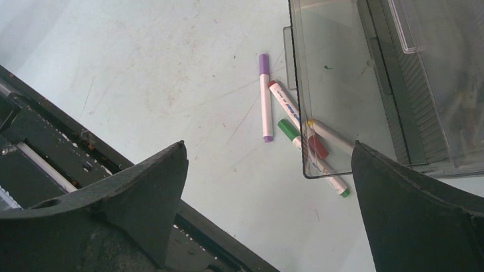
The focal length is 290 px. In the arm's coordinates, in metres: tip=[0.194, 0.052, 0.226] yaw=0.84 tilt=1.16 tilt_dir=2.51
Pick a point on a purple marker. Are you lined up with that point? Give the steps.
Purple marker: pixel (264, 58)
Going straight down, the gripper lands at: (307, 173)
Error right in the picture: about -0.054 m
Error up in the picture: about 0.157 m
Picture right, in the arm's axes = (cos(yaw), sin(yaw)) = (cos(0.84), sin(0.84)) = (0.667, 0.745)
Picture up, in the arm's axes = (-sin(yaw), cos(yaw)) = (-0.745, 0.667)
Move = error right * picture right + error up * picture up = -0.054 * (0.667, 0.745) + 0.157 * (-0.745, 0.667) = (-0.153, 0.064) m
New position = tip + move = (0.194, 0.052) + (-0.153, 0.064) = (0.041, 0.116) m
Distance to move = sqrt((-0.153)^2 + 0.064^2) = 0.166 m
Lined up (within 0.02 m)? 0.166 >= 0.02, so no
